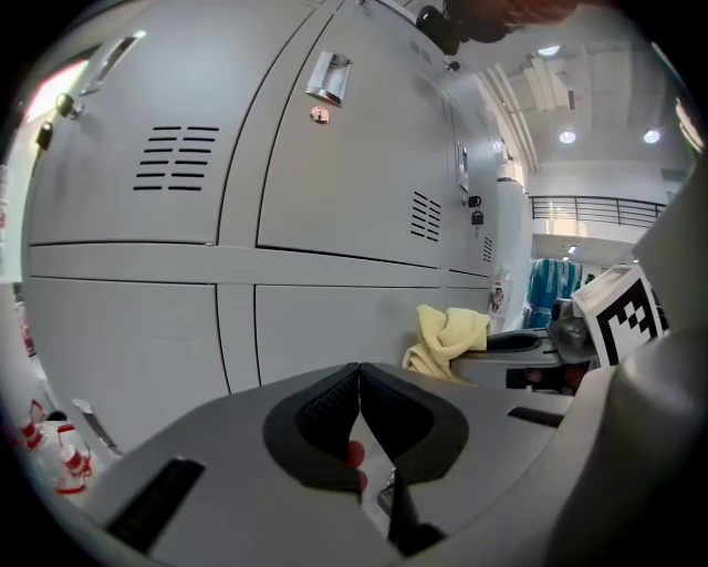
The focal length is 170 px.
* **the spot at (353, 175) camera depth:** 14.9cm.
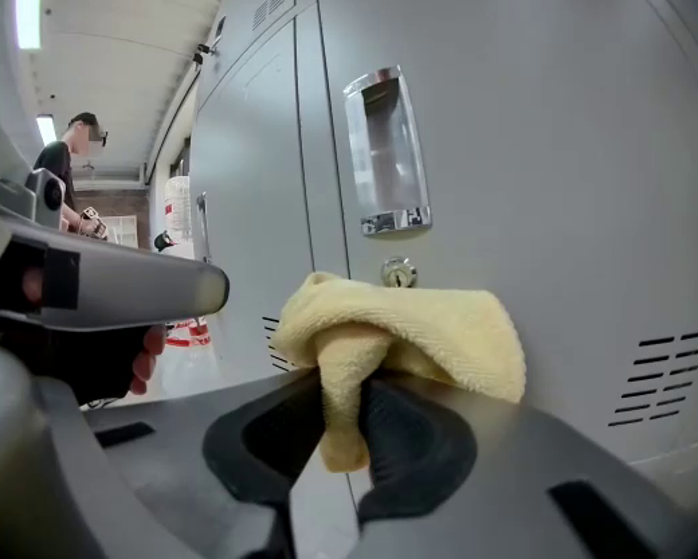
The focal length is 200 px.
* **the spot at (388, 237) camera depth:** 11.0cm.
